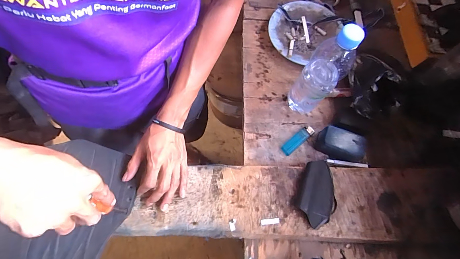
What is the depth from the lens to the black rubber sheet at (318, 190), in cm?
45.3
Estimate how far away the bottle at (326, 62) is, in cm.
44.2
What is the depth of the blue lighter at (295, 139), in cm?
51.4
